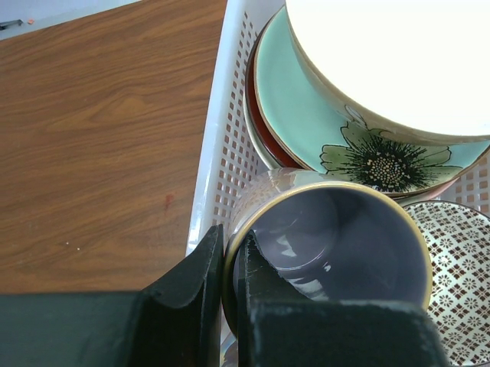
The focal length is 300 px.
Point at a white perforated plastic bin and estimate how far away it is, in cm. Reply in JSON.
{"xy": [230, 162], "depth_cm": 26.4}
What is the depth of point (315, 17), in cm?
17.2
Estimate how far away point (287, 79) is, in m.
0.24
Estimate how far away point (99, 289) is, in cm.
34.1
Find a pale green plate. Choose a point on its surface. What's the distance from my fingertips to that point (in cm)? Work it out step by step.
Where the fingertips would meet: pixel (233, 235), depth: about 14.8 cm
Pale green plate: pixel (325, 143), depth: about 23.9 cm
Forward = object depth - fingertip depth = 23.9 - 14.8 = 9.1 cm
Right of the fingertips: about 6.9 cm
Down from the fingertips: about -5.9 cm
Straight-line distance = sqrt(forward^2 + right^2 + down^2) = sqrt(9.1^2 + 6.9^2 + (-5.9)^2) = 12.9 cm
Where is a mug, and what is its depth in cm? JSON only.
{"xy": [338, 238], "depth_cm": 18.3}
